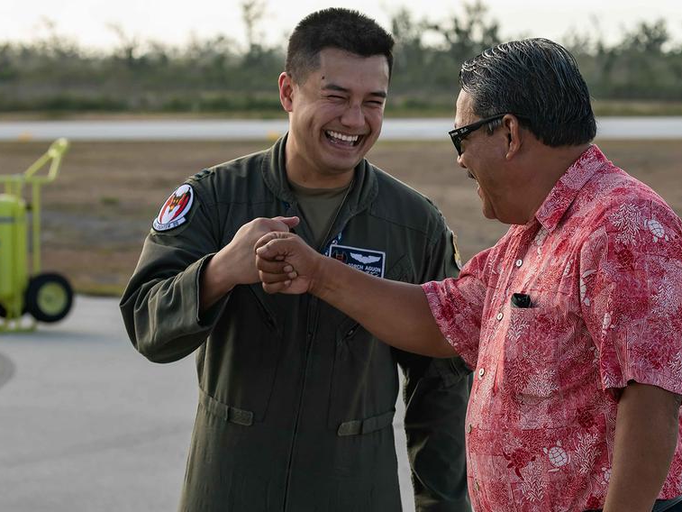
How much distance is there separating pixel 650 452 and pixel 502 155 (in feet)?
2.10

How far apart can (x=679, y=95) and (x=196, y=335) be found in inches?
1407

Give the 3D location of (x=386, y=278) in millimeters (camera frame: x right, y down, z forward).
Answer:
(117, 57, 3146)

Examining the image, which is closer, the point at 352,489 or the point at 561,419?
the point at 561,419

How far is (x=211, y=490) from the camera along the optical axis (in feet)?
10.0

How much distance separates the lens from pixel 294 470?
302 cm

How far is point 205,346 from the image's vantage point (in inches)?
124

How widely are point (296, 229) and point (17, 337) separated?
7.20 meters

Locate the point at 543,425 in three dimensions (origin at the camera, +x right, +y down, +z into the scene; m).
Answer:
(0.37, 0.31, 2.23)

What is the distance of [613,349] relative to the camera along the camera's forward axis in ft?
6.92

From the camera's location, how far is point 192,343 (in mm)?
2818

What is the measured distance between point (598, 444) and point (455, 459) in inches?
47.9

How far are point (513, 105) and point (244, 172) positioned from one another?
1018mm

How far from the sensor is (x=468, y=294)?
274cm

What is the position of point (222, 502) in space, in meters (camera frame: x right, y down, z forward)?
(-0.30, 0.62, 3.04)

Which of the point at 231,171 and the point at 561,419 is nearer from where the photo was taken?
the point at 561,419

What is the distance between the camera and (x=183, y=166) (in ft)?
86.9

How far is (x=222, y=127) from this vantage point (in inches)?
1179

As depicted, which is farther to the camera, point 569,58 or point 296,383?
point 296,383

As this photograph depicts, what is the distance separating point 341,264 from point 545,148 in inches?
25.2

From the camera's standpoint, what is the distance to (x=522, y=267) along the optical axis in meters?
2.39
